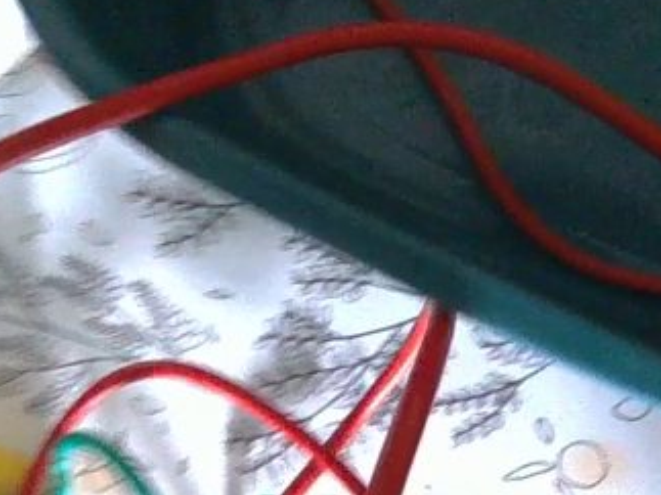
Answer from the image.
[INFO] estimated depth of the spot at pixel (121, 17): 0.121 m
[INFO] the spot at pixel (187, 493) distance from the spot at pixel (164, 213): 0.057 m
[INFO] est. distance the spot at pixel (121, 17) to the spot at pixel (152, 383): 0.074 m
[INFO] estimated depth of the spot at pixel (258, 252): 0.160 m
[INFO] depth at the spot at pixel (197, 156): 0.095 m
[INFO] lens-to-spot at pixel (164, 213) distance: 0.164 m
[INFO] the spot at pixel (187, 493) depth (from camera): 0.157 m
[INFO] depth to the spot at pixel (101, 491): 0.160 m
